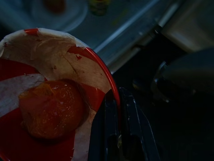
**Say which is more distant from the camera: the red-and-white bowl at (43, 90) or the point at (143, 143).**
The red-and-white bowl at (43, 90), by depth.

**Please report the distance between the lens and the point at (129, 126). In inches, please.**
Roughly 2.7 in.

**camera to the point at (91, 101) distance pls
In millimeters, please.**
The depth is 139 mm.

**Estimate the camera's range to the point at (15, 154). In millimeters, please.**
The depth is 121 mm.

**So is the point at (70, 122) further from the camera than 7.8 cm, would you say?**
yes

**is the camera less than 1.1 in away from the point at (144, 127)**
no

